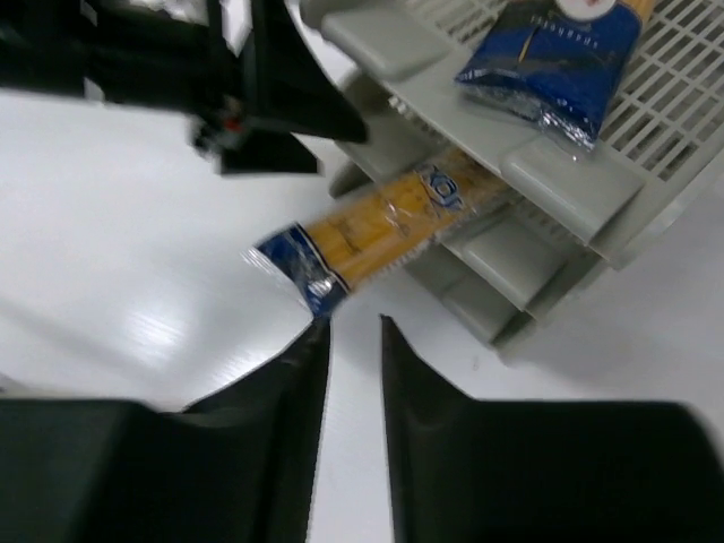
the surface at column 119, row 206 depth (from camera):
48.4 cm
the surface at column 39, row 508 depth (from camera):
2.9 cm
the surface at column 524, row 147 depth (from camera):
23.7 cm
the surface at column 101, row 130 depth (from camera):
52.5 cm
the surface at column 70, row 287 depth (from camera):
44.7 cm
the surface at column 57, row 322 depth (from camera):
43.2 cm
